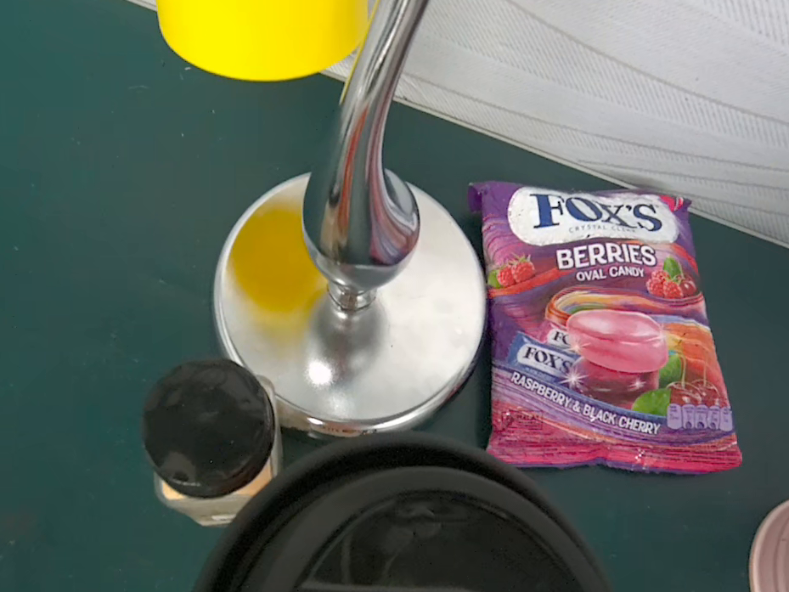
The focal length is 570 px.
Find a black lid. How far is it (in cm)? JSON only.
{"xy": [207, 412], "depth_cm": 19.1}
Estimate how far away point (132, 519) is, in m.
0.278
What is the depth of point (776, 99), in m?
0.302
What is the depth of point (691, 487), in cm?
30.6
